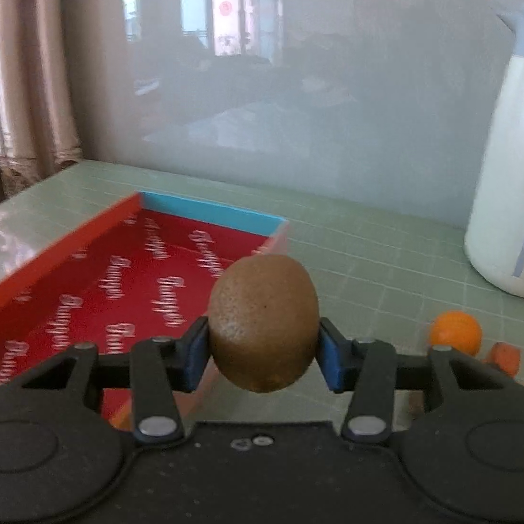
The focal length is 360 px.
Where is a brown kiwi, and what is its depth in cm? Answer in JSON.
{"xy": [262, 305], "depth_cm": 10.9}
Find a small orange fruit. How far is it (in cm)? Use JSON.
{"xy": [455, 329], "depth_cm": 21.1}
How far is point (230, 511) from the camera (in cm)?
3.9
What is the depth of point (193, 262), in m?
0.336
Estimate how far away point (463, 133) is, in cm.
34.5
